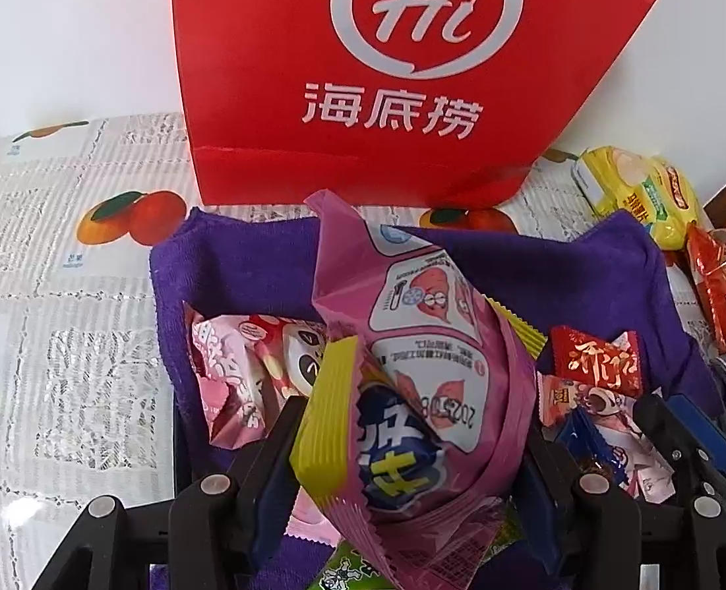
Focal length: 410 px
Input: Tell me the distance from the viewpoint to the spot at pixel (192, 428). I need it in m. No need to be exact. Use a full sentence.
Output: In this image, the depth of the spot at pixel (192, 428) is roughly 0.16 metres.
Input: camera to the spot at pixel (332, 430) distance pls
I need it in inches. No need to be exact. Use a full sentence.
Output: Looking through the camera, the spot at pixel (332, 430) is about 3 inches away.
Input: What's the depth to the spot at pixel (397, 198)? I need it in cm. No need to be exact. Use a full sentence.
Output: In this image, the depth of the spot at pixel (397, 198) is roughly 27 centimetres.
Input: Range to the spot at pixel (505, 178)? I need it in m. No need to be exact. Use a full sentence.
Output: The distance between the lens and the spot at pixel (505, 178) is 0.26 metres.
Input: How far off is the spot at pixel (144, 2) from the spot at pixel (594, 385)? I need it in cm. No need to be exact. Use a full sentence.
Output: The distance of the spot at pixel (594, 385) from the spot at pixel (144, 2) is about 40 centimetres.
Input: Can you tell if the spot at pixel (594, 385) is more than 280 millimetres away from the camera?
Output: No
